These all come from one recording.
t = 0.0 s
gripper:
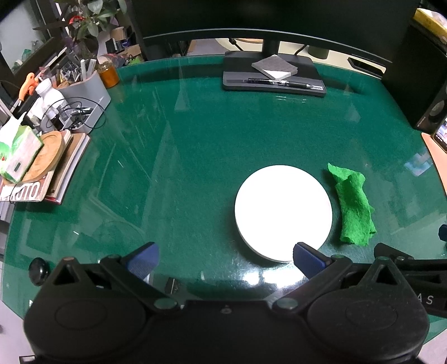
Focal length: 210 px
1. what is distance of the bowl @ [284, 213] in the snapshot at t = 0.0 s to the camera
Around 21.0 centimetres
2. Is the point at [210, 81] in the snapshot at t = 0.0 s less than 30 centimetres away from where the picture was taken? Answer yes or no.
No
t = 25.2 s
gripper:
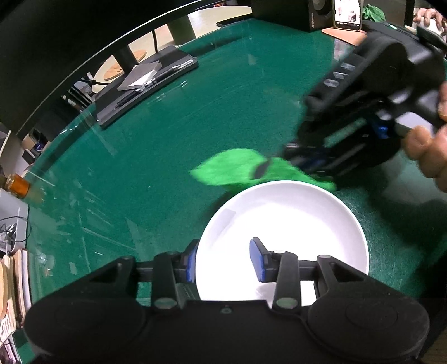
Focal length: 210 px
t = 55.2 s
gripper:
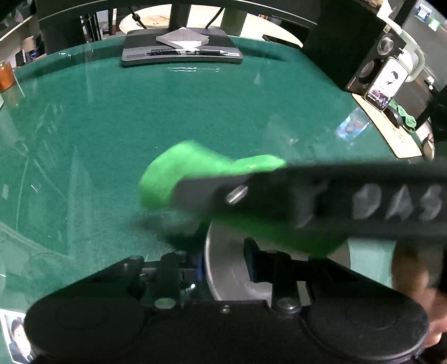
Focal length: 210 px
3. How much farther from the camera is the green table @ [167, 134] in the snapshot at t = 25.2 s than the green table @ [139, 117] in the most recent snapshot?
4.9 centimetres
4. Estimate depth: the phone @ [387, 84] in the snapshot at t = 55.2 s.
Around 35.5 centimetres
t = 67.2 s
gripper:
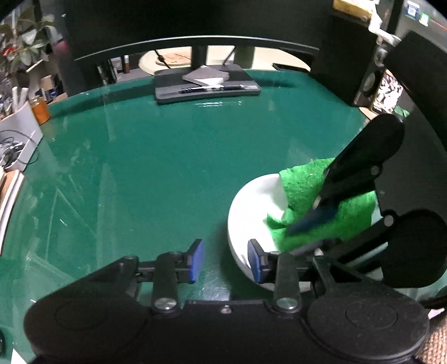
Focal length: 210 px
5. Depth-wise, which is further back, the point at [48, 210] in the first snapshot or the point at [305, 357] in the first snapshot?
The point at [48, 210] in the first snapshot
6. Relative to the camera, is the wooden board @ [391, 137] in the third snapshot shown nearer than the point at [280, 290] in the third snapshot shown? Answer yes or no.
No
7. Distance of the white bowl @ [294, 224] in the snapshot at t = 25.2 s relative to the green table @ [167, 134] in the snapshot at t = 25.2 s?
Around 20.3 centimetres
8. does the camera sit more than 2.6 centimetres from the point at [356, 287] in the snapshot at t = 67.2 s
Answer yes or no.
Yes
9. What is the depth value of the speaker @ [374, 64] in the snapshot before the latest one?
Around 34.5 centimetres
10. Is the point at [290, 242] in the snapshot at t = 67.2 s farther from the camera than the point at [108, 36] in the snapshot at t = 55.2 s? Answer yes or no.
No
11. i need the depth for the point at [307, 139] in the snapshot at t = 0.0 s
Around 32.3 centimetres
